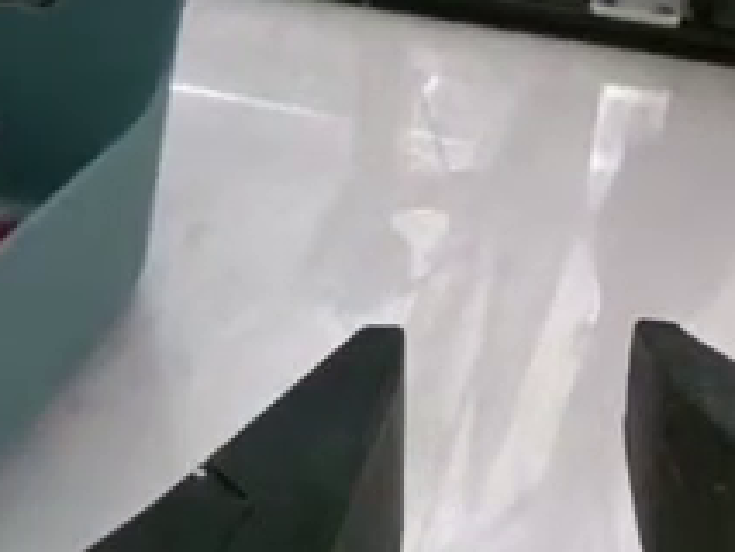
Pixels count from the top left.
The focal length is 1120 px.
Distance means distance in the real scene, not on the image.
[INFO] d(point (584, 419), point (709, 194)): 16.8 cm.
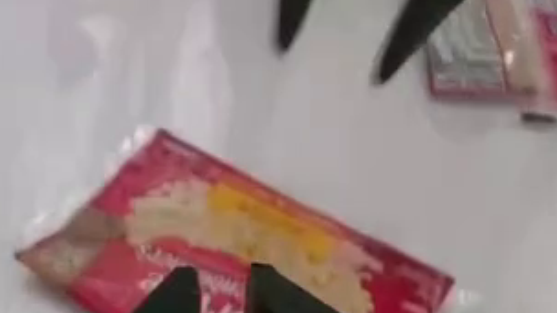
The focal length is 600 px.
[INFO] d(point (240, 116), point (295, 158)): 4.3 cm.
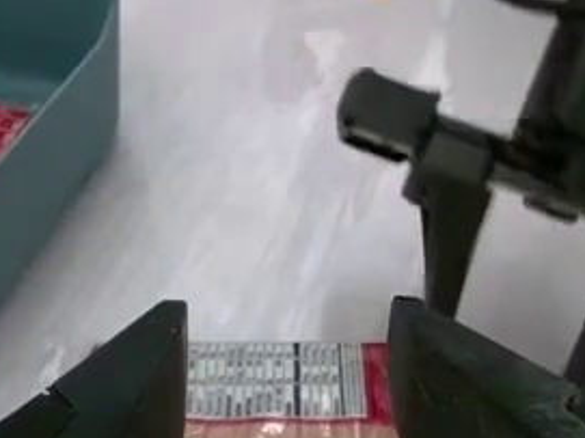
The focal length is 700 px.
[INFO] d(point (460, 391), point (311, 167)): 29.8 cm.
